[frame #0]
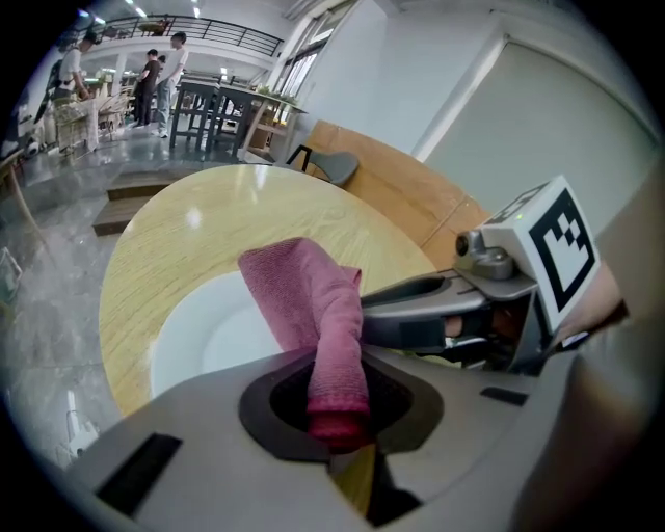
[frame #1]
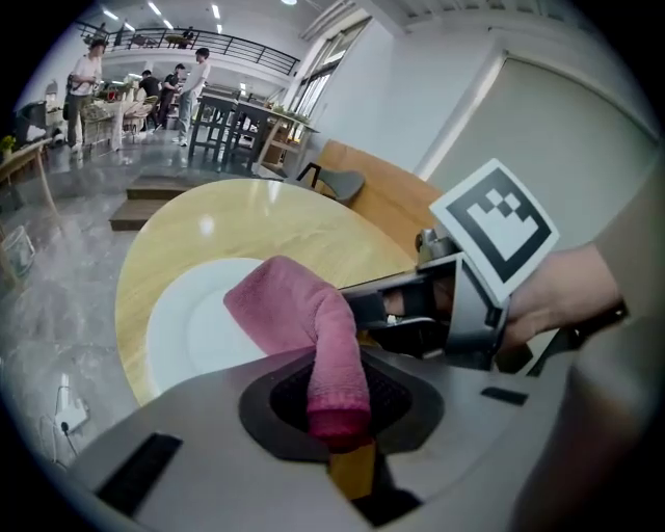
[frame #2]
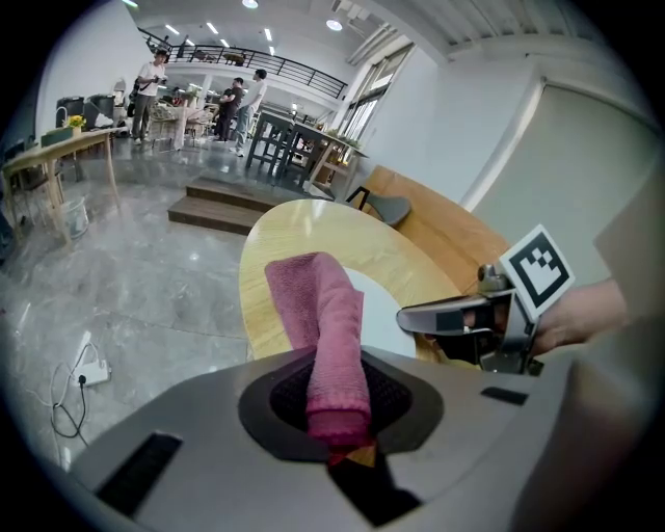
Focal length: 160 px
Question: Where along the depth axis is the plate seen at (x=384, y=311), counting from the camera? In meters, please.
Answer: 0.191 metres, roughly.

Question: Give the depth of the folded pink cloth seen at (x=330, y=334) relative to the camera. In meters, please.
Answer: Approximately 0.087 metres.

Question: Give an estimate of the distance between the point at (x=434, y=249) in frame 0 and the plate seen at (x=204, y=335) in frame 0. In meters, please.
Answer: My estimate is 0.959 metres.

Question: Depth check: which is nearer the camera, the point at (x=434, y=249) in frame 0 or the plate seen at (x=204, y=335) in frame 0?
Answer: Looks like the plate seen at (x=204, y=335) in frame 0.

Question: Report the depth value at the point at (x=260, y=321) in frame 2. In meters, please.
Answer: About 0.121 metres.

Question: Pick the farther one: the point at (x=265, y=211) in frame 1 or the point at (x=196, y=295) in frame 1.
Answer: The point at (x=265, y=211) in frame 1 is further away.

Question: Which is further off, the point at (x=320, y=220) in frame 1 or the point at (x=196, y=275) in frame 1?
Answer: The point at (x=320, y=220) in frame 1 is further away.

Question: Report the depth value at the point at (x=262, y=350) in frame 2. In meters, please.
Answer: Roughly 0.106 metres.

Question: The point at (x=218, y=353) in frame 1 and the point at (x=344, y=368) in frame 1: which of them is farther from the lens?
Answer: The point at (x=218, y=353) in frame 1 is farther.

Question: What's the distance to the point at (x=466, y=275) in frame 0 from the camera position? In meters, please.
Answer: I'd say 0.098 metres.

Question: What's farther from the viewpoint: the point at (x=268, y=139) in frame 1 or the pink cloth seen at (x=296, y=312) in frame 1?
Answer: It would be the point at (x=268, y=139) in frame 1.

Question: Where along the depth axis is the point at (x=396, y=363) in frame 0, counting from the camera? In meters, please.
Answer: 0.075 metres.

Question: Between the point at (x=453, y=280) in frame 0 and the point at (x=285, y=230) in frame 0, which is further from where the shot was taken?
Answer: Probably the point at (x=285, y=230) in frame 0.

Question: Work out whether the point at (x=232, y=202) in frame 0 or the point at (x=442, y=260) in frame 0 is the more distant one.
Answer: Looks like the point at (x=442, y=260) in frame 0.

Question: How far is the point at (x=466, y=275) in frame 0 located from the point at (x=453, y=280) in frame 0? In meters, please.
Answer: It's about 0.010 metres.

